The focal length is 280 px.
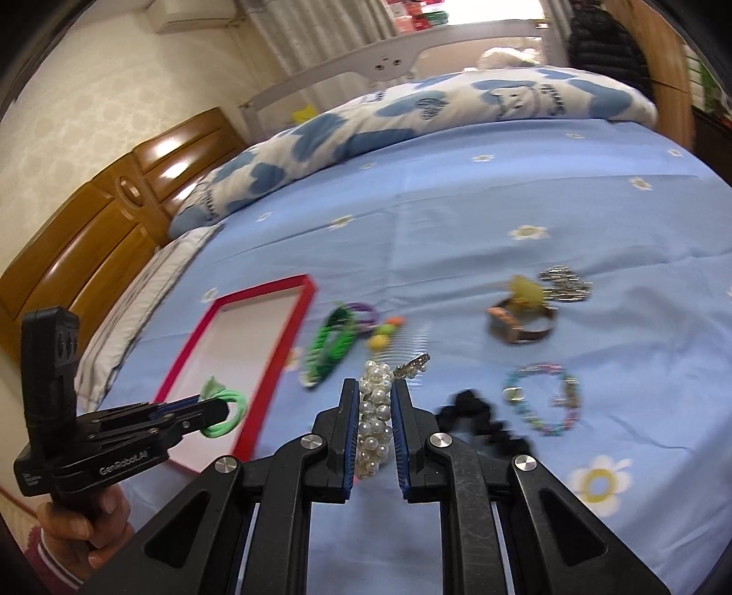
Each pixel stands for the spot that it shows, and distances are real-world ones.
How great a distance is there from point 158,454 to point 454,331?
26.2 cm

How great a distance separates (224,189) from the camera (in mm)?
883

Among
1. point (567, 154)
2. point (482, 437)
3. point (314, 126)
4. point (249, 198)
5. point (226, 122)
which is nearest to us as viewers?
point (482, 437)

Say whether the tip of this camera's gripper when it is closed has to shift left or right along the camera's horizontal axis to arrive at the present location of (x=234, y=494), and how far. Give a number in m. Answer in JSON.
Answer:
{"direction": "left", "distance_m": 0.037}

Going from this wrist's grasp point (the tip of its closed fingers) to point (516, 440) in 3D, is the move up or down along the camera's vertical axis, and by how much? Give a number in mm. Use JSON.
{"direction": "down", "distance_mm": 45}

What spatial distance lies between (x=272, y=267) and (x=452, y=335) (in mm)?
369

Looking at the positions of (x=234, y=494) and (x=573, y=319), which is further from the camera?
(x=573, y=319)

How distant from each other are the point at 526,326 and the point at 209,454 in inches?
13.86

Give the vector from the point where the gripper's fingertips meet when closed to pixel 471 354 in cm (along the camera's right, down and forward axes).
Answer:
(8.7, -0.1, 10.7)

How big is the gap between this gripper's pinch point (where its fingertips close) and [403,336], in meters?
0.152

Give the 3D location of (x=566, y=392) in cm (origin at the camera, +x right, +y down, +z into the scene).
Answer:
(15.0, 6.0, 17.4)

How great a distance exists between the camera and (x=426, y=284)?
317 millimetres

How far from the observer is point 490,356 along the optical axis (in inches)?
8.96

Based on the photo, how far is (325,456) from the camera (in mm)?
76

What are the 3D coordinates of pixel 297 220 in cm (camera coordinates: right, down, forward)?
(-17.3, -21.6, 60.9)

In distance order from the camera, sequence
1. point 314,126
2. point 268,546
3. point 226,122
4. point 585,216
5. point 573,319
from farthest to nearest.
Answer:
point 226,122, point 314,126, point 585,216, point 573,319, point 268,546

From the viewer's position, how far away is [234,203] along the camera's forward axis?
89.7 cm

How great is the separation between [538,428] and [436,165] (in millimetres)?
570

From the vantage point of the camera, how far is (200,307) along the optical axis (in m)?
0.513

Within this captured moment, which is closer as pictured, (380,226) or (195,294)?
(380,226)

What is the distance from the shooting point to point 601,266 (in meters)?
0.235

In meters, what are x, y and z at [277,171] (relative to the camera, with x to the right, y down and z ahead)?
(-0.326, -0.495, 0.846)

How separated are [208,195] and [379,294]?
0.970 metres

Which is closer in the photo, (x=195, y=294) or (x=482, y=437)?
(x=482, y=437)

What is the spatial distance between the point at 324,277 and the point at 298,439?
0.345m

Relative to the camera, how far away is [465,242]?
13.47 inches

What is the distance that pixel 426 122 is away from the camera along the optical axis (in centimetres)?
68.0
